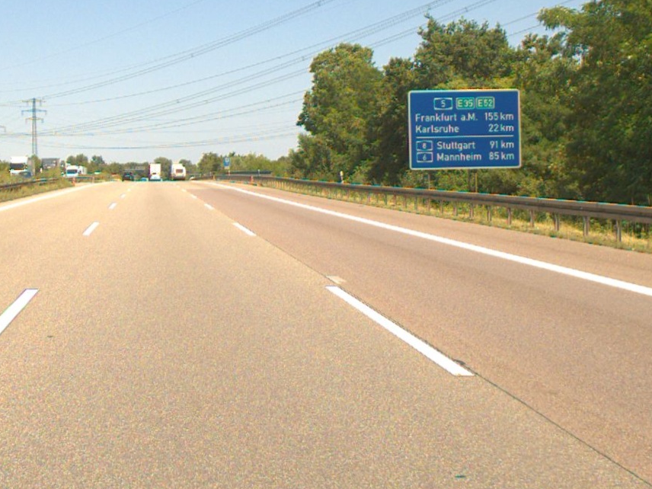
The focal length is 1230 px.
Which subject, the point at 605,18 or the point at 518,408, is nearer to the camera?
the point at 518,408

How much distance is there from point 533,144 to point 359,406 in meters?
45.2

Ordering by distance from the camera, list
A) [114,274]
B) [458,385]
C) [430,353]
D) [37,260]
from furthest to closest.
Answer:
1. [37,260]
2. [114,274]
3. [430,353]
4. [458,385]

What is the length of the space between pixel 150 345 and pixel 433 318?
343 centimetres

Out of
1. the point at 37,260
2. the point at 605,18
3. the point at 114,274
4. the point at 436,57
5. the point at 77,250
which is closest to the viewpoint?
the point at 114,274

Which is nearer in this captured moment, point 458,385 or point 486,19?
point 458,385

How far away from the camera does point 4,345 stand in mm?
10235

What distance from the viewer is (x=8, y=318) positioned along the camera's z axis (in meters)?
11.9

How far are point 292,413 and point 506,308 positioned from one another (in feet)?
19.9

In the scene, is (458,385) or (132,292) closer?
(458,385)

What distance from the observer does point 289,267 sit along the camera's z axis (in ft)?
60.6

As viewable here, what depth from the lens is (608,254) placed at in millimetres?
21799

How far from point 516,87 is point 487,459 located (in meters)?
45.2

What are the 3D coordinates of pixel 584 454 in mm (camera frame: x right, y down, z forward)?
(1355, 1053, 6822)

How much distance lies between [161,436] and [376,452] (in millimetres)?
1228

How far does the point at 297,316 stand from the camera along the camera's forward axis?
12585mm

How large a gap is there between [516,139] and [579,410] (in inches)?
1708

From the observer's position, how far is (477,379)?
9146 millimetres

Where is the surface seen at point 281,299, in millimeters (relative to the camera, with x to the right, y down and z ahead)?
(-525, 612, 14383)

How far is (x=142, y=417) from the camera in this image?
7.48m

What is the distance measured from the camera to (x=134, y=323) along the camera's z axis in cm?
1189

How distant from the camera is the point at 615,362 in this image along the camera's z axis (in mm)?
9951

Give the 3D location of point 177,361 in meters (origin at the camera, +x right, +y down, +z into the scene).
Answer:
(-1.17, 0.88, 9.70)
